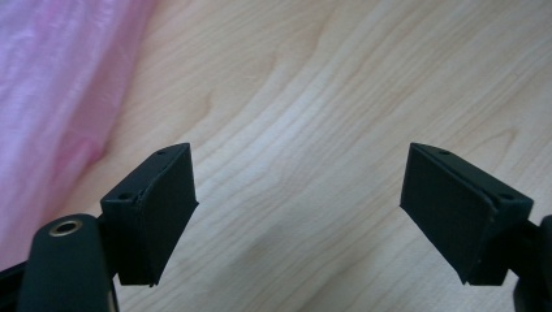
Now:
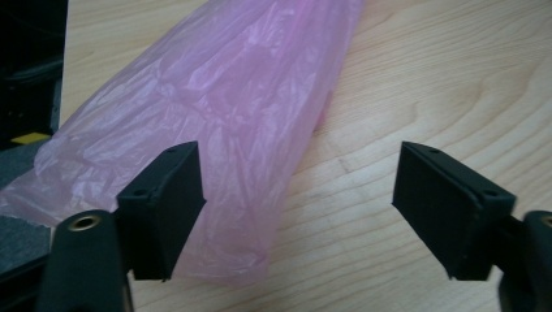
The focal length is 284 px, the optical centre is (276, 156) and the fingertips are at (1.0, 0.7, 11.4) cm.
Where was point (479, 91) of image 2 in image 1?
[273, 61]
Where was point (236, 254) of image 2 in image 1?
out of view
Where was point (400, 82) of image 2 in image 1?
[197, 73]
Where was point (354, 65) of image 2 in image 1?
[152, 66]
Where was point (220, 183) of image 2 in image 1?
out of view
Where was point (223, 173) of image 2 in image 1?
out of view
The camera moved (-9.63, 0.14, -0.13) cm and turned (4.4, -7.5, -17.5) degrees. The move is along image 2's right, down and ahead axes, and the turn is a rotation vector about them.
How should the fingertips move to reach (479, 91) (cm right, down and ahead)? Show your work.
Match in image 1: (273, 61)
Lens distortion: small
With the camera's turn undone = (273, 61) rotated by (-4.4, 7.5, 17.5) degrees = (335, 92)
Shift in x = 335 - 479 = -144 px
Pixels from centre = 335 - 276 = 59 px
Depth = (focal length * move right - pixels from centre * move ahead) / shift = (284 * (-9.63) - 59 * (-0.13)) / (-144) = (-2734.92 - (-7.67)) / (-144) = -2727.25 / (-144) = 18.9 cm
Right of the camera: about 13.7 cm
Down from the camera: about -4.4 cm
From the fingertips = (right, down, depth) - fingertips = (13.7, -4.4, 18.9) - (1.0, 0.7, 11.4) = (12.7, -5.1, 7.5) cm
Between the fingers? no
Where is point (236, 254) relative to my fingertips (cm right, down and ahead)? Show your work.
Match in image 1: out of view, so can't triangulate
Depth: about 13.3 cm
Right of the camera = (x - centre x) * depth / focal length = (236 - 276) * 13.3 / 284 = -1.9 cm
Down from the camera = (y - centre y) * depth / focal length = (254 - 156) * 13.3 / 284 = 4.6 cm
From the fingertips = (right, down, depth) - fingertips = (-1.9, 4.6, 13.3) - (1.0, 0.7, 11.4) = (-2.9, 3.9, 1.9) cm
Between the fingers? no
